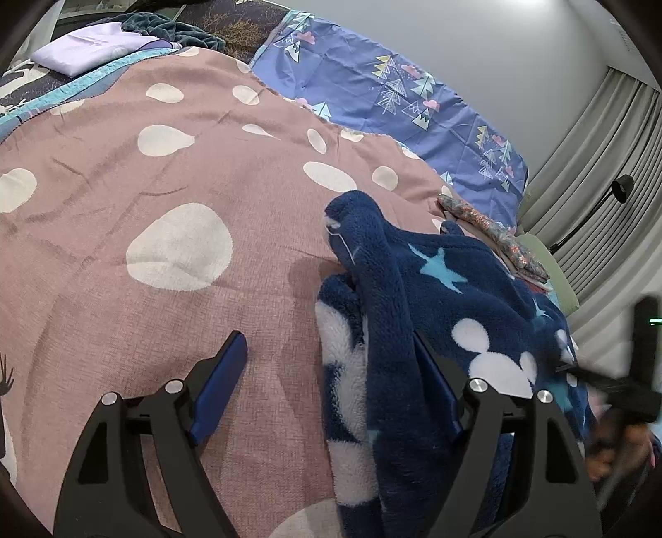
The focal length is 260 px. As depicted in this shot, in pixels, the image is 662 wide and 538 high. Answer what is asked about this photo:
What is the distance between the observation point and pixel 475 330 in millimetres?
131

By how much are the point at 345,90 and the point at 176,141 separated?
0.824m

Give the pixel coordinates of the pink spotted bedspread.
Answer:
[173, 256]

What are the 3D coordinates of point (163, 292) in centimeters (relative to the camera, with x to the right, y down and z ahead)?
(-7.9, 1.2, 10.4)

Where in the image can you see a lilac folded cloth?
(90, 49)

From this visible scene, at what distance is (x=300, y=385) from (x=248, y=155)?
228mm

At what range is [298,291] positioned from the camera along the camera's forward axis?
14.4 centimetres

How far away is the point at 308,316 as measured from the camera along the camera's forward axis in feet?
0.447

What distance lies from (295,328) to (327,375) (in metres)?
0.033

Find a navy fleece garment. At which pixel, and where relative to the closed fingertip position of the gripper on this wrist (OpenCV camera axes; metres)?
(438, 331), offset (0.059, -0.001, -0.007)

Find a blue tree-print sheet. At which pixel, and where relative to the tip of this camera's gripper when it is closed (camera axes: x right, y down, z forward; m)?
(397, 99), offset (0.284, -0.711, 0.701)

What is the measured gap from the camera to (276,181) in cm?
21.8

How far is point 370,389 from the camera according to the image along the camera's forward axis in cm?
8.5

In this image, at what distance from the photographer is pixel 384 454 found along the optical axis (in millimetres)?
69

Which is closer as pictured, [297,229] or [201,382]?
[201,382]

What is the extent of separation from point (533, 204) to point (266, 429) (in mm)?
1882

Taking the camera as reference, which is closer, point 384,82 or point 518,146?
point 384,82

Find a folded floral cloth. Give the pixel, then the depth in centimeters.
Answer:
[492, 232], 43.9 centimeters

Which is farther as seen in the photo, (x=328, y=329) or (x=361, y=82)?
(x=361, y=82)

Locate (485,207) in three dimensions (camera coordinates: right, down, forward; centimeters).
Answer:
(75.9, -29.1, 102.5)

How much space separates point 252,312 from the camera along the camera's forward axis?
12.2cm

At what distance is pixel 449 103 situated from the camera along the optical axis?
2.834 ft
